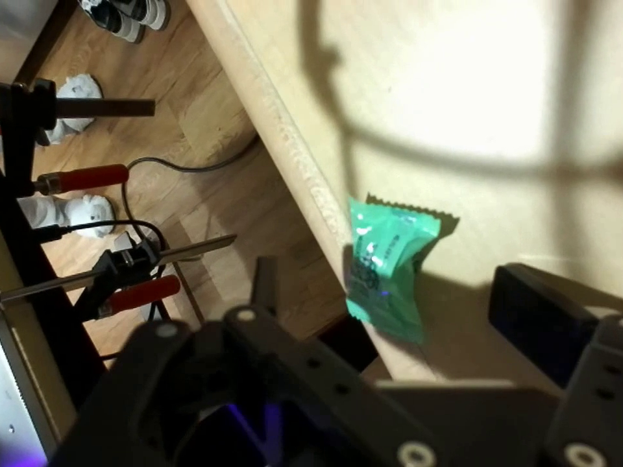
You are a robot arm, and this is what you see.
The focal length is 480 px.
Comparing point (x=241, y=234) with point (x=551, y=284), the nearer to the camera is point (x=551, y=284).
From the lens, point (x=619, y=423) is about 77mm away.
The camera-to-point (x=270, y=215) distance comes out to 1196mm.
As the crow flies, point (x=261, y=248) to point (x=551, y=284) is 1099mm.
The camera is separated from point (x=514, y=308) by 153mm.
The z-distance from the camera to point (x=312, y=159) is 193mm.
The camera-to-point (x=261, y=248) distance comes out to 1234mm.
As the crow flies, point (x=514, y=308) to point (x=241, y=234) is 1135mm.
